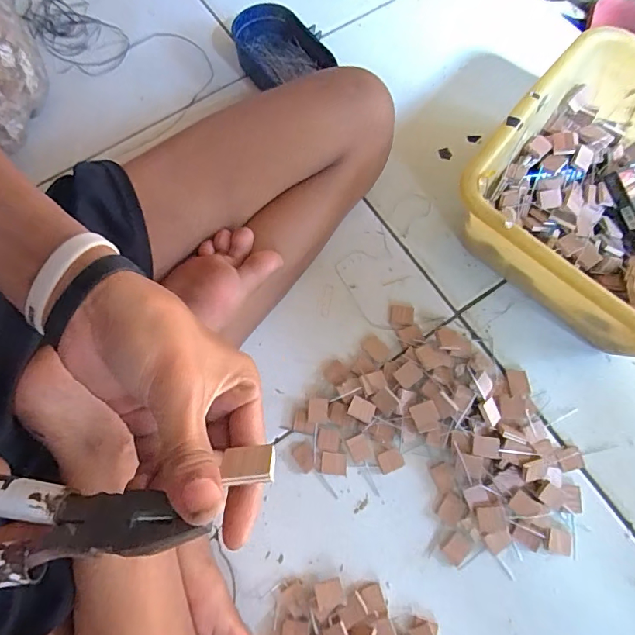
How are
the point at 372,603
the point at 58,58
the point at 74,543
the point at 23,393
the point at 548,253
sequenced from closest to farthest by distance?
the point at 74,543 → the point at 23,393 → the point at 548,253 → the point at 372,603 → the point at 58,58

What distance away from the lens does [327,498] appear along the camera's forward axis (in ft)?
1.433

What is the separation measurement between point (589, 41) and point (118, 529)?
55.8 cm

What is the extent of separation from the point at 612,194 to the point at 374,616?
1.532ft

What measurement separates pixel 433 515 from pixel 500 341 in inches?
7.26

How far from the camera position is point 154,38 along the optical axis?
556mm

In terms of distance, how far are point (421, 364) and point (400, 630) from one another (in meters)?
0.232

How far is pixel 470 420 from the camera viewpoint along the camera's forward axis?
17.35 inches

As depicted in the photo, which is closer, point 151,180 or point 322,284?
point 151,180

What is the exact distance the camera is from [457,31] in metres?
0.617

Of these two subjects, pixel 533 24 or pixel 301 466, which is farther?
pixel 533 24

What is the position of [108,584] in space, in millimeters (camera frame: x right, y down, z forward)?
(-150, 188, 323)

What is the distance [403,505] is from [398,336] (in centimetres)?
16.0

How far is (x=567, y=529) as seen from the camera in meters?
0.434

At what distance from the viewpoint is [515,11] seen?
60.7cm

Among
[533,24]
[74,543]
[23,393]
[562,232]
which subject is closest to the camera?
[74,543]

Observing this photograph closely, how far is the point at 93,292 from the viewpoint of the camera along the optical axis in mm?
212

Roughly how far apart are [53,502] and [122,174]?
0.950ft

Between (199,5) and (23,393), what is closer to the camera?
(23,393)

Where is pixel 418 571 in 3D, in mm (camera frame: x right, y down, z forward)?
(90, 228, 425)

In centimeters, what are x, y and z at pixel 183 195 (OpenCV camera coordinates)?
(-12.4, -11.3, 39.9)

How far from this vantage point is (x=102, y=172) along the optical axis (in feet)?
1.263

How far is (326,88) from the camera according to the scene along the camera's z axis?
0.403 meters
